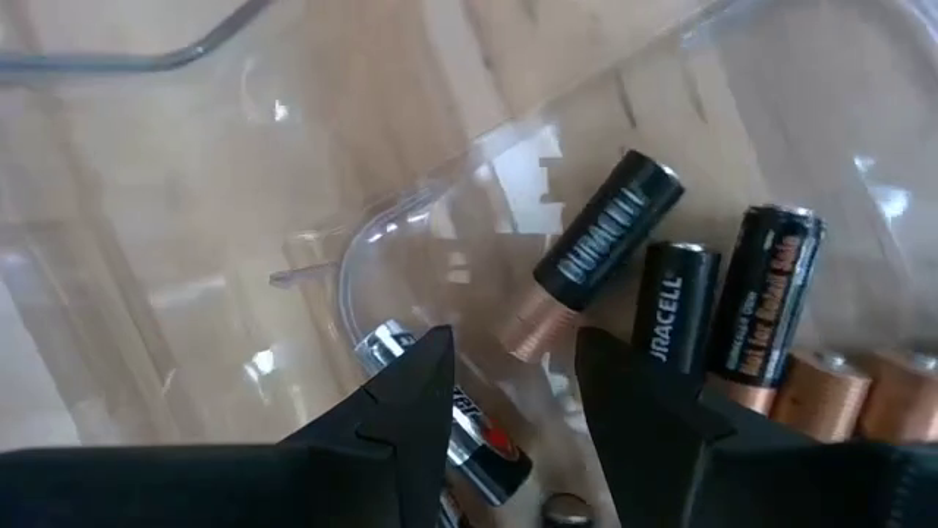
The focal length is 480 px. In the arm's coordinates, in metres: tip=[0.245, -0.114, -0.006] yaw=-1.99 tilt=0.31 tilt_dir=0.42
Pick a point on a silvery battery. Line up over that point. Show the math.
Silvery battery: at (468, 426)
Going straight down, the gripper lands at: (525, 345)
Error right in the picture ≈ -0.012 m
Error up in the picture ≈ -0.020 m
Picture right, in the arm's axes = (cos(yaw), sin(yaw)) = (cos(-1.99), sin(-1.99)) = (-0.407, -0.913)
Picture up, in the arm's axes = (-sin(yaw), cos(yaw)) = (0.913, -0.407)
Move = error right · picture right + error up · picture up = -0.012 · (-0.407, -0.913) + (-0.020) · (0.913, -0.407) = (-0.013, 0.019) m
Target = tip + move = (0.245, -0.114) + (-0.013, 0.019) = (0.232, -0.095) m
Distance to move = √((-0.013)² + 0.019²) = 0.023 m
Lined up already (within 0.02 m)? 0.023 ≥ 0.02, so no
